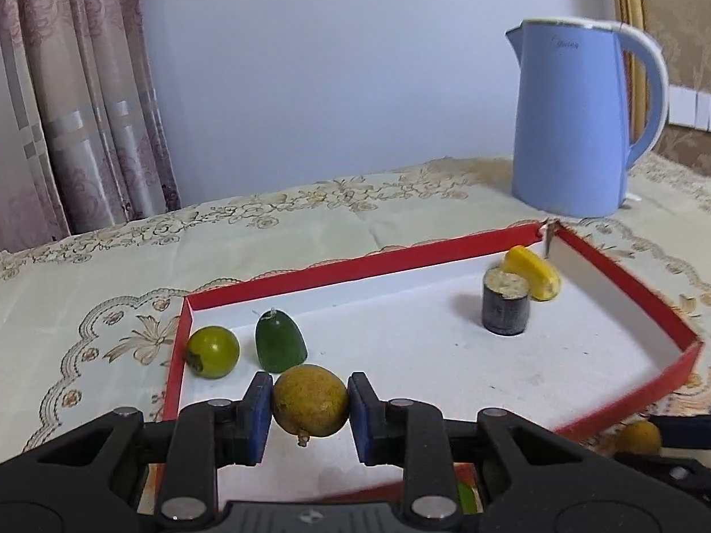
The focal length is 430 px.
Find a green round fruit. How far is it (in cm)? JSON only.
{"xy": [213, 350], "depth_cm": 26.6}
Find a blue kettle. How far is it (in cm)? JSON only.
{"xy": [574, 154], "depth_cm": 40.5}
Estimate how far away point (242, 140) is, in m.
1.22
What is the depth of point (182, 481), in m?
0.07
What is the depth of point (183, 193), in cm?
133.7
